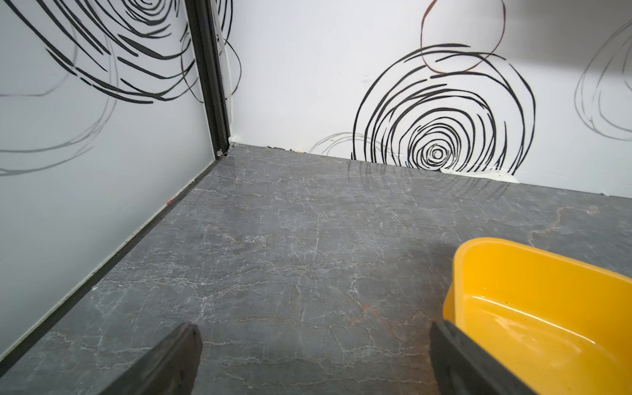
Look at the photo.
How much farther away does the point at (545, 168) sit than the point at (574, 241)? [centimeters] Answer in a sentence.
Depth difference is 13.1cm.
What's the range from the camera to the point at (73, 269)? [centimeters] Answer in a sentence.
That's 27.8cm.
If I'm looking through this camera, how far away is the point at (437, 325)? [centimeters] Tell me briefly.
Looks like 9.0cm.
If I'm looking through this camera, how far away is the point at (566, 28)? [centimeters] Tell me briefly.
Somewhere near 35.8cm.
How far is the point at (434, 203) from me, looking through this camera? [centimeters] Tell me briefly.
Depth: 37.3cm.
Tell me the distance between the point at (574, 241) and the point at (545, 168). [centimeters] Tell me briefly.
Roughly 18.8cm.
